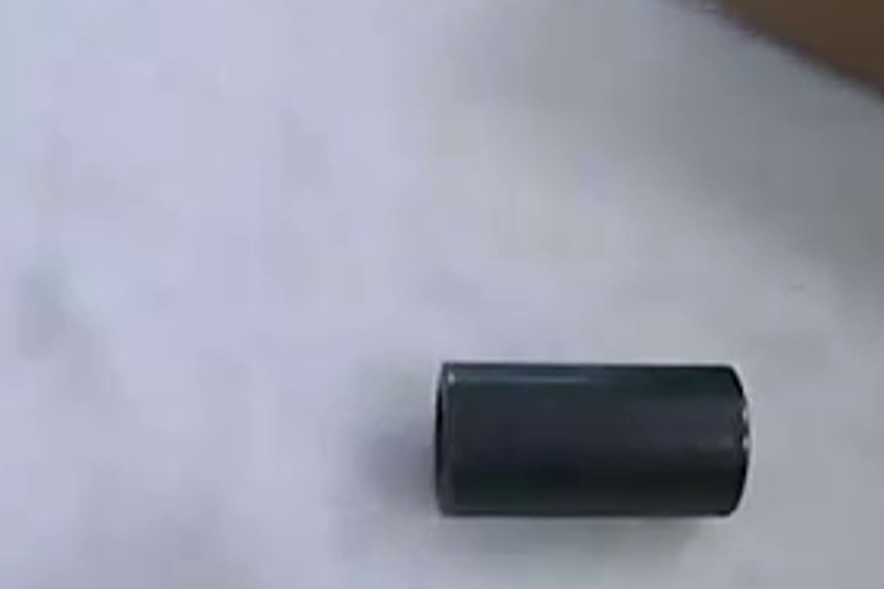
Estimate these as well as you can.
### How wide do my fingers need to spread to hold the loose sleeve seen at column 590, row 440? (in metres)
0.017 meters

### how far away is the loose sleeve seen at column 590, row 440 from the camera in this shot
(A) 0.156 meters
(B) 0.106 meters
(A) 0.156 meters

### What does the loose sleeve seen at column 590, row 440 measure lengthwise?
(A) 0.144 meters
(B) 0.071 meters
(C) 0.035 meters
(D) 0.017 meters
(C) 0.035 meters

